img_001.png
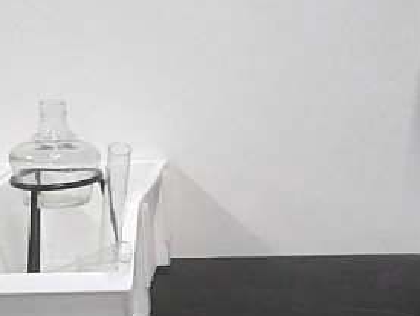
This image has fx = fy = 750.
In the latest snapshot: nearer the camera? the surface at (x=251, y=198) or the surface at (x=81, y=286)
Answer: the surface at (x=81, y=286)
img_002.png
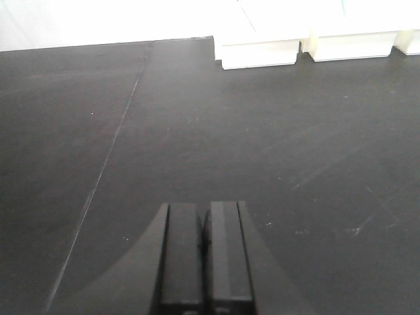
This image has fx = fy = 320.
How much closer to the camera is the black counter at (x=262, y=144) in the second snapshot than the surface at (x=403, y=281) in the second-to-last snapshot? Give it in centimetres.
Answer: 35cm
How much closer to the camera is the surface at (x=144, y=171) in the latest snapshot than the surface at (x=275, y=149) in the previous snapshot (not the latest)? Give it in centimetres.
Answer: 44cm
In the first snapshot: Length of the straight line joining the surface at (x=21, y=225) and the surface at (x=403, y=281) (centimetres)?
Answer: 38cm
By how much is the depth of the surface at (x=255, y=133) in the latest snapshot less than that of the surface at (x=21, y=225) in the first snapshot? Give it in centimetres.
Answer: 35cm
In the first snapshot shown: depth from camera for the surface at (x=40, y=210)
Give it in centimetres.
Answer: 69cm
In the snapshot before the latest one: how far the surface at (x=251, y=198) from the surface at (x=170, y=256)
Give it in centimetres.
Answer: 11cm
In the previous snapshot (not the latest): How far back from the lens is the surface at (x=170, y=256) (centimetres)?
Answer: 84cm
